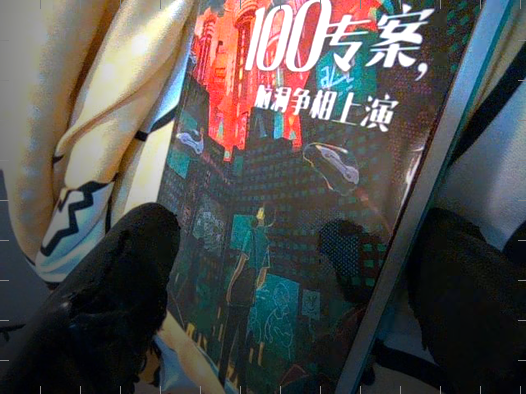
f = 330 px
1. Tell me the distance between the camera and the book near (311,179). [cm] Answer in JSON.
{"estimate_cm": 10.1}
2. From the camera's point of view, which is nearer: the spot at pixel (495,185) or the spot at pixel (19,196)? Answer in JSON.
{"estimate": "spot at pixel (495,185)"}
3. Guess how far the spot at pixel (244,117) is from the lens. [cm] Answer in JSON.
{"estimate_cm": 13.1}
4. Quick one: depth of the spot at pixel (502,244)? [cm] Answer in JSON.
{"estimate_cm": 8.9}
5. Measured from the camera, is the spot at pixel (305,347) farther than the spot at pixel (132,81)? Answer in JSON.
{"estimate": false}
